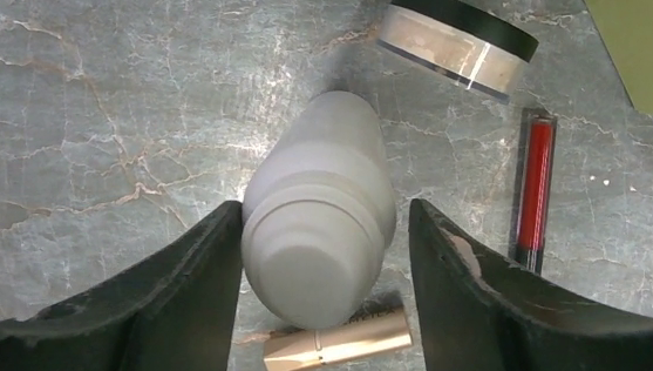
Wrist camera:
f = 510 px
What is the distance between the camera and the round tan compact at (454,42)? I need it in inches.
7.1
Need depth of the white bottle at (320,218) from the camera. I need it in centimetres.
11.0
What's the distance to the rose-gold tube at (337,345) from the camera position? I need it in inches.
10.7
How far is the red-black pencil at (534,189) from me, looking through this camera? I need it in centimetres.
24.6
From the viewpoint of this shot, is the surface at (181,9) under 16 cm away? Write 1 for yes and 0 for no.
0
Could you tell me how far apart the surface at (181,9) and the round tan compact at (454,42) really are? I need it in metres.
0.137
